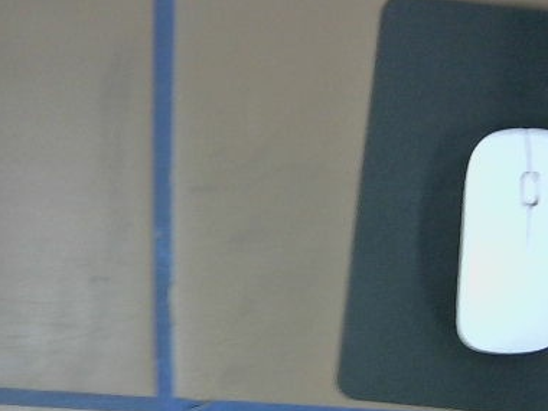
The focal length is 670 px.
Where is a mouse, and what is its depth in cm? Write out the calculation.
Pixel: (524, 230)
Edges: (517, 352), (530, 129)
Apparent span = √((530 - 517)² + (352 - 129)²) = 223 px
Real span ≈ 11.1 cm
Depth = focal length × real span / apparent span = 670 × 11.1 / 223 = 33.3 cm
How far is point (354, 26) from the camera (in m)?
0.31
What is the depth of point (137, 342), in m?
0.35
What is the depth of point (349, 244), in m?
0.34
